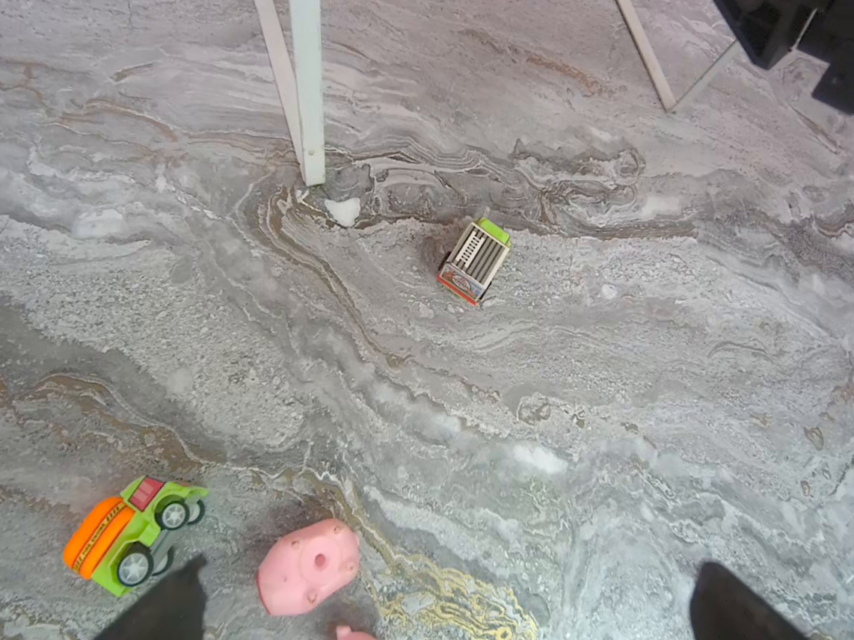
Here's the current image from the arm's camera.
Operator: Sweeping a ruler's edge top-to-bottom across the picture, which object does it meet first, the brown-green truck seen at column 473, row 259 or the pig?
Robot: the brown-green truck
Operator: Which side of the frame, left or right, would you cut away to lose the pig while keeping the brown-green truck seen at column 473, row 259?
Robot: left
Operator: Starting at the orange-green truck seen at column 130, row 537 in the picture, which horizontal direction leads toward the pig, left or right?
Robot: right
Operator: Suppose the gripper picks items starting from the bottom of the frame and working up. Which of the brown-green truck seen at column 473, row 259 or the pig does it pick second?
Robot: the brown-green truck
